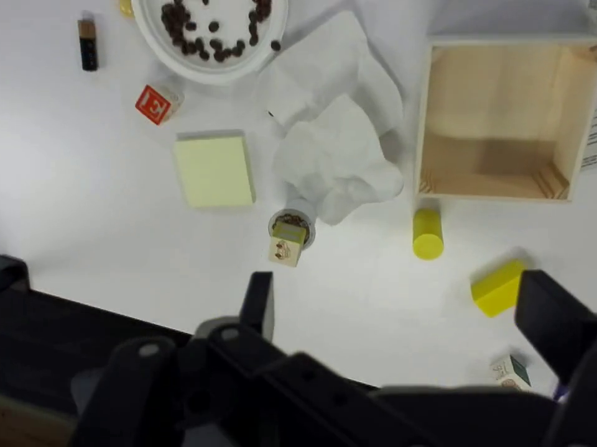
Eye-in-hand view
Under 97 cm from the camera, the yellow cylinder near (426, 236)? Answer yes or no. Yes
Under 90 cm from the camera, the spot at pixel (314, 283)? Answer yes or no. Yes
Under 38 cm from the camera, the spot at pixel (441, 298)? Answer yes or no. No
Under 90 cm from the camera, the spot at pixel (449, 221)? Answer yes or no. Yes
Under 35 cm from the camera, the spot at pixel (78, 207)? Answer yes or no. No
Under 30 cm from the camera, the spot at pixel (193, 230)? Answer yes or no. No
